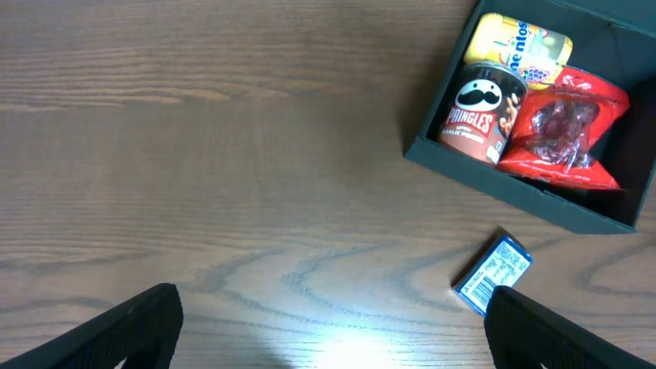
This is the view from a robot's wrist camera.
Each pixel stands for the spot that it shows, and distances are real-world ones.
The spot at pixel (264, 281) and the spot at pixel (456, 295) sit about 8.2 inches from each other.
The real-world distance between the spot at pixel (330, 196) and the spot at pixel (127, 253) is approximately 9.6 inches.
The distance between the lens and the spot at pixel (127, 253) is 15.1 inches.
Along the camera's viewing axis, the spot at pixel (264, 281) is 14.5 inches out.
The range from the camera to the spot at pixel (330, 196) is 14.9 inches.
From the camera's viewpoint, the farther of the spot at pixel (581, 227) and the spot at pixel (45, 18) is the spot at pixel (45, 18).
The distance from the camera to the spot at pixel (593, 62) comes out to 13.9 inches.
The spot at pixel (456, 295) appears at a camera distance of 13.9 inches.
